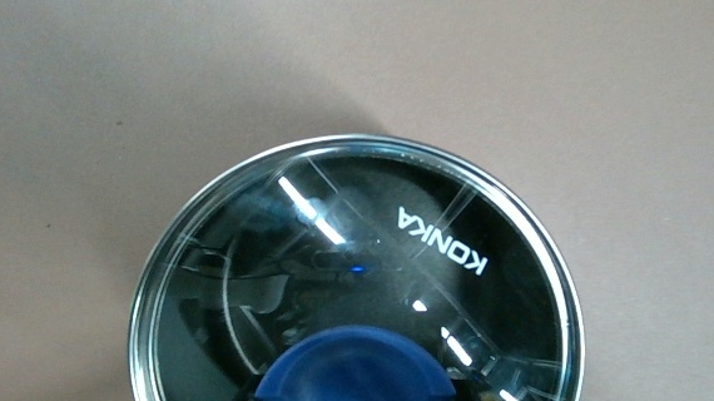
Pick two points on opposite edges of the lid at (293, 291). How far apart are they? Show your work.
Actual span ≈ 15.8 cm
Endpoints: (140, 287), (577, 301)
Apparent span = √((577 - 140)² + (301 - 287)²) = 437 px
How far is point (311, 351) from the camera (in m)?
0.134
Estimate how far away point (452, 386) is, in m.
0.145
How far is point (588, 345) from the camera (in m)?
0.277
